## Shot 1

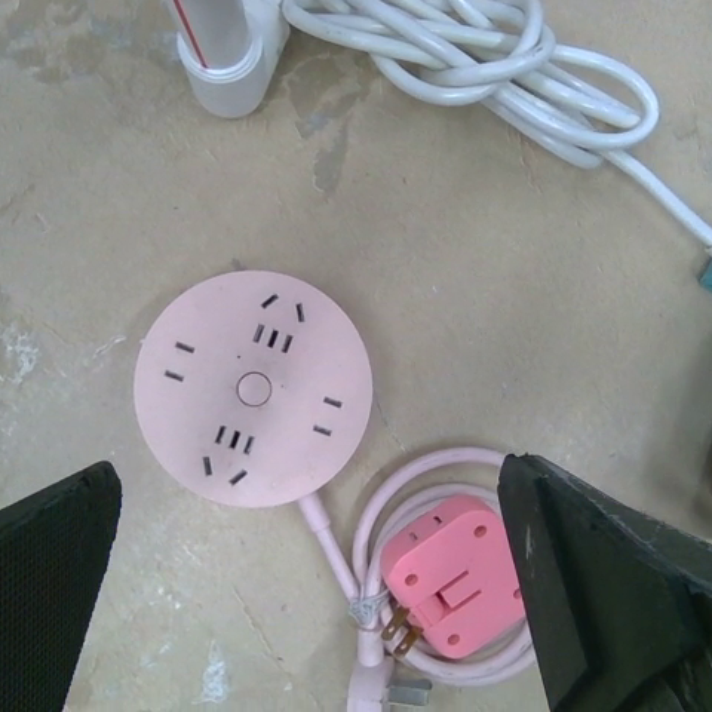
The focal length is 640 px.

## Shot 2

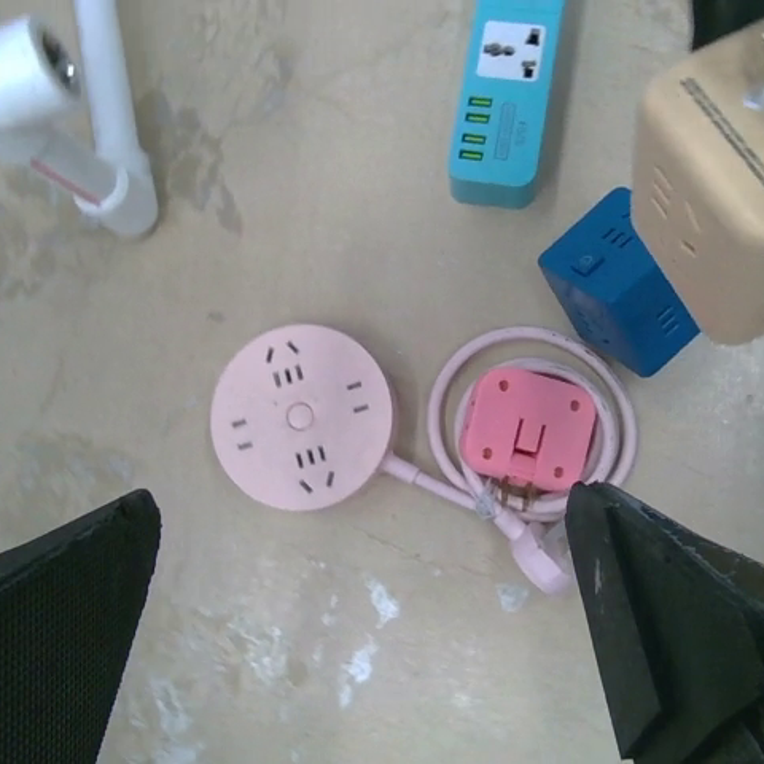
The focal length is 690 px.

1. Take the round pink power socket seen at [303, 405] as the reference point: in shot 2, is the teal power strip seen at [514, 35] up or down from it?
up
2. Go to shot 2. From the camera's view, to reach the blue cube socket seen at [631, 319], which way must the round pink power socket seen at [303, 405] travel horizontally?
right
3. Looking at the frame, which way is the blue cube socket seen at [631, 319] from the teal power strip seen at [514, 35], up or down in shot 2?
down
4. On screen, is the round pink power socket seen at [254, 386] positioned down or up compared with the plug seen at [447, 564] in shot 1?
up
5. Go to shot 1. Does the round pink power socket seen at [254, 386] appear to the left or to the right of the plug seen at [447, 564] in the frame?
left
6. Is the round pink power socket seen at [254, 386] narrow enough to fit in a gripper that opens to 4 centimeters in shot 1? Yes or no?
no
